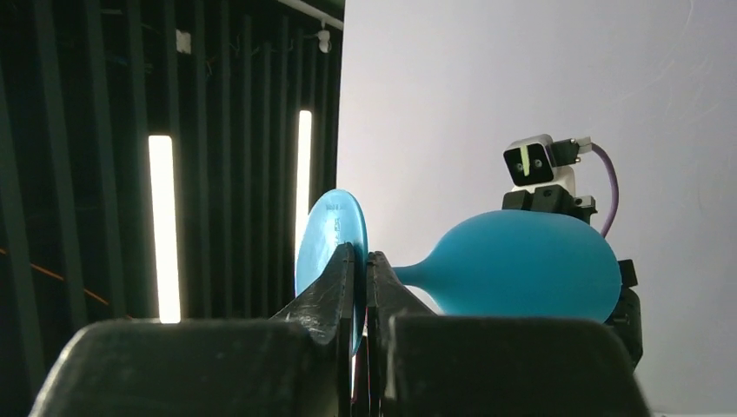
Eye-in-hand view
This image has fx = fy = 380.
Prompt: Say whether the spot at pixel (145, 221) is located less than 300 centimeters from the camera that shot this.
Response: Yes.

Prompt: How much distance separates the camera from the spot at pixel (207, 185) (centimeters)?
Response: 228.7 centimeters.

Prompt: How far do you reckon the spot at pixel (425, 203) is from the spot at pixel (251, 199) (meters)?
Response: 1.902 meters.

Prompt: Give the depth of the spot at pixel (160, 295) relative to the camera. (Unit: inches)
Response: 86.6 inches.

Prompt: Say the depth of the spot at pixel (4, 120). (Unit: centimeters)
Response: 160.5 centimeters.

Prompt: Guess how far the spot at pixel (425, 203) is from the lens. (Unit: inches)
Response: 33.2 inches.

